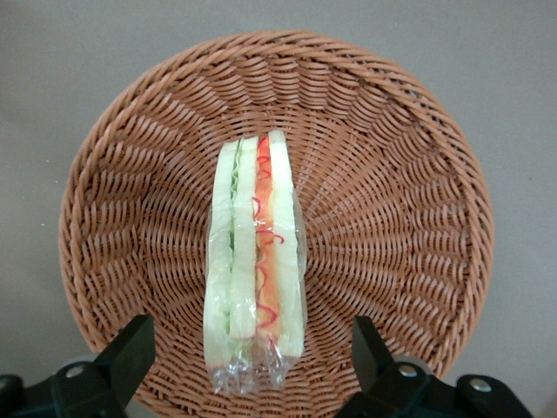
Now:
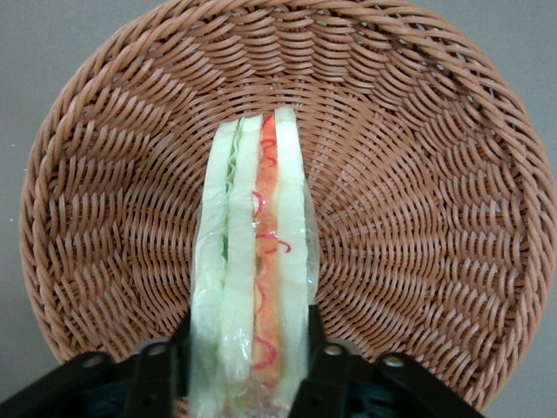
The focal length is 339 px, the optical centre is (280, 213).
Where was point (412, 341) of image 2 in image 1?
[386, 326]
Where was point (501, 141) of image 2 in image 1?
[446, 158]
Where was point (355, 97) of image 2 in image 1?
[334, 121]
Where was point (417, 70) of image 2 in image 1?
[380, 102]
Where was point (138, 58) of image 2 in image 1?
[161, 93]
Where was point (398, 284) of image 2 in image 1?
[372, 276]
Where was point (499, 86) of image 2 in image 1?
[442, 116]
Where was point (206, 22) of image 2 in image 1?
[214, 66]
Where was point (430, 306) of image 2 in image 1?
[400, 296]
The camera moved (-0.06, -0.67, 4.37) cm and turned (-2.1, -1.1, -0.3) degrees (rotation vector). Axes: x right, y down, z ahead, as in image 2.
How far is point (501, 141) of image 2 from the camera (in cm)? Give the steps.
In image 1: (446, 158)
Lens distortion: small
Corrected for the turn = (446, 158) rotated by (2.1, 1.1, 0.3) degrees = (456, 145)
Parallax in x = 456 − 501 = -45 px
Pixels from centre = 456 − 280 = 176 px
Depth = (focal length × move right − pixels from centre × move ahead) / parallax = (339 × (-0.06) − 176 × 4.37) / (-45) = (-20.34 − 769.12) / (-45) = -789.46 / (-45) = 17.5 cm
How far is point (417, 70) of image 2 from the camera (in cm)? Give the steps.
In image 1: (380, 102)
Lens distortion: small
Corrected for the turn = (380, 102) rotated by (2.1, 1.1, 0.3) degrees = (389, 88)
Parallax in x = 389 − 417 = -28 px
Pixels from centre = 389 − 280 = 109 px
Depth = (focal length × move right − pixels from centre × move ahead) / parallax = (339 × (-0.06) − 109 × 4.37) / (-28) = (-20.34 − 476.33) / (-28) = -496.67 / (-28) = 17.7 cm
